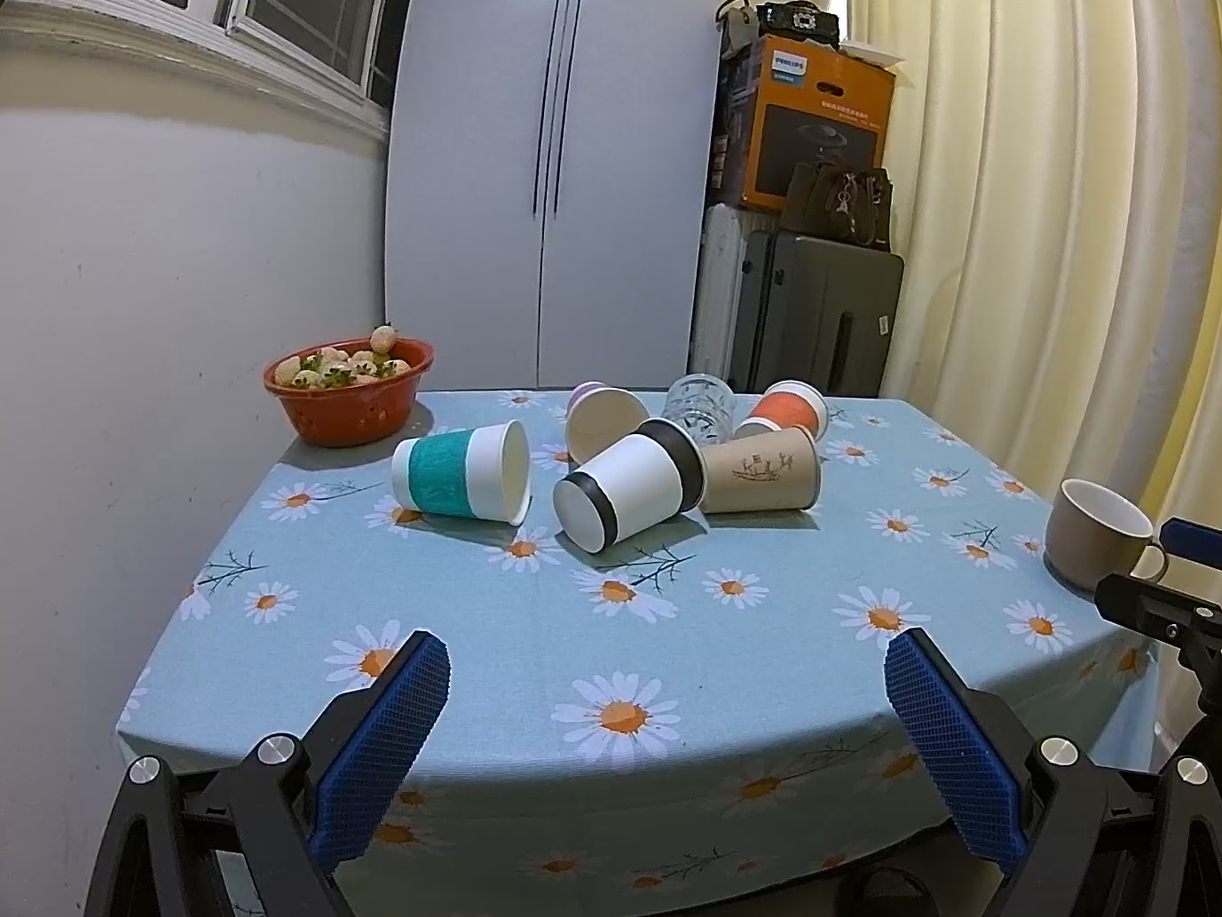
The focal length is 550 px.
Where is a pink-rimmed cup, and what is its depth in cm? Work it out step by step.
Pixel: (603, 421)
Opposite edges: (564, 436), (630, 392)
Size in pixels = sqrt((630 - 564)**2 + (436 - 392)**2) = 79 px
True size ~ 6.7 cm
Depth = focal length * true size / size in pixels = 550 * 6.7 / 79 = 46.6 cm
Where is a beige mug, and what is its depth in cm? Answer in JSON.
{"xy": [1099, 533], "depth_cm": 33.9}
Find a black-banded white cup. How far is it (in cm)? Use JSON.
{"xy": [629, 492], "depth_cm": 36.0}
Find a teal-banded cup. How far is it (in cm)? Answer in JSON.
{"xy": [462, 474], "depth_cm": 35.3}
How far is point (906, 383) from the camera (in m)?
1.384
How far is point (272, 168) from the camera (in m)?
0.689
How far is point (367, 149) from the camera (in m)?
1.180
